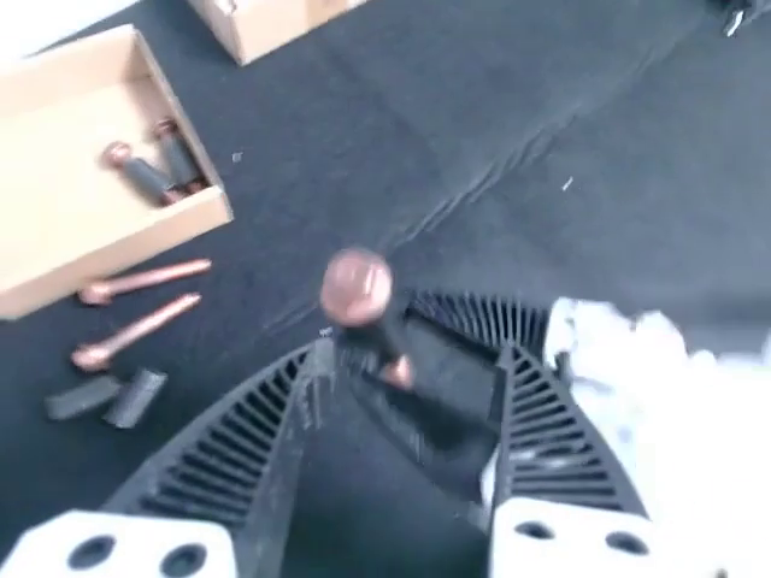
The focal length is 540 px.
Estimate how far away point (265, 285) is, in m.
0.363
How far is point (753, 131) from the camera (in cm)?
41.8
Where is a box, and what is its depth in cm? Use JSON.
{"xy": [72, 229], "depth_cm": 37.1}
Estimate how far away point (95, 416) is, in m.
0.332
